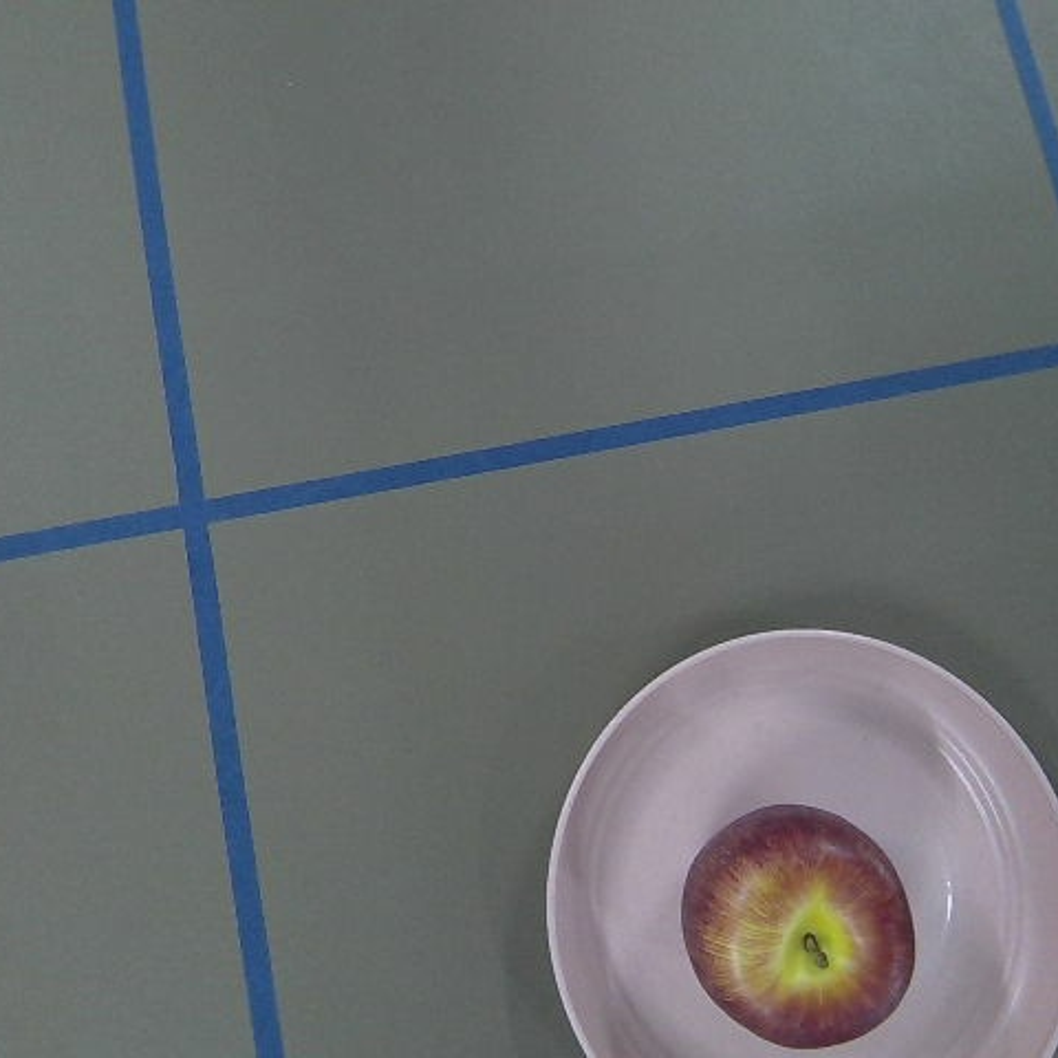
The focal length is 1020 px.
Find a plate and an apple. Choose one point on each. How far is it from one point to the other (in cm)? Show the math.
Plate: at (838, 721), depth ≈ 41.3 cm
Apple: at (799, 924), depth ≈ 33.3 cm
Gap in the image plane ≈ 6.1 cm
Depth gap = 41.3 - 33.3 = 8.0 cm
Straight-line distance = √(gap in the image plane² + depth gap²) = √(6.1² + 8.0²) = 10.1 cm
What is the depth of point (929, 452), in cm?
44.1
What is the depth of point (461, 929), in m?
0.40
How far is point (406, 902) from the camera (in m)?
0.40
